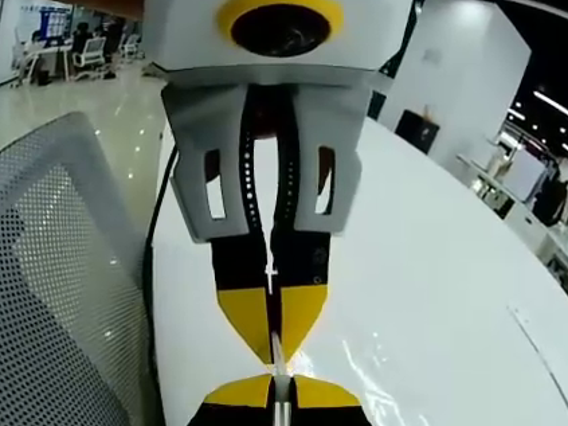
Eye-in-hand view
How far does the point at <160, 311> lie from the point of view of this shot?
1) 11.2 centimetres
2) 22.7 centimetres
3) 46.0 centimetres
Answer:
2)
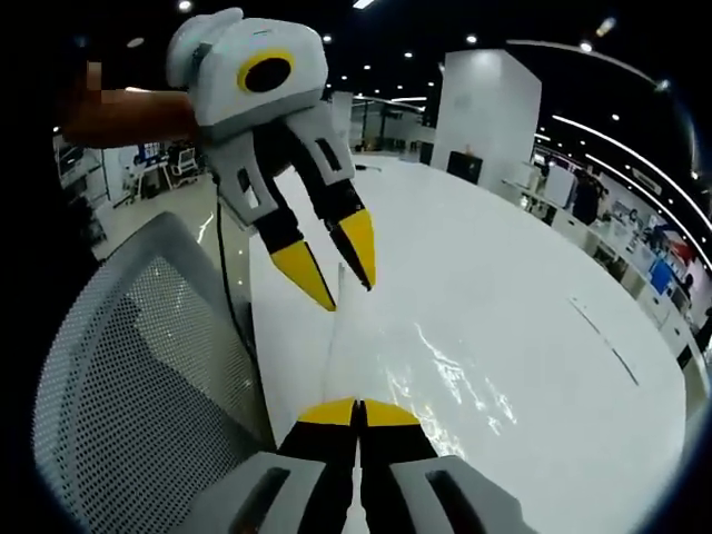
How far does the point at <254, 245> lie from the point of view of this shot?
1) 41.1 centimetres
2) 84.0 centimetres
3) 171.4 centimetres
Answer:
1)
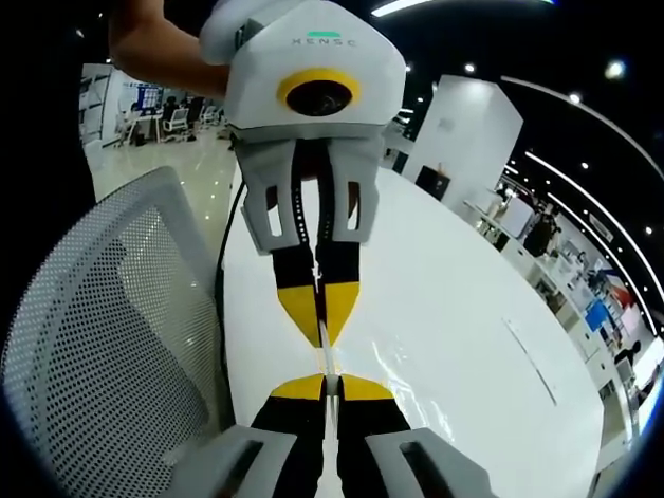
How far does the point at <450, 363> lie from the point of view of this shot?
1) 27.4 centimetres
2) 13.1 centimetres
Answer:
1)
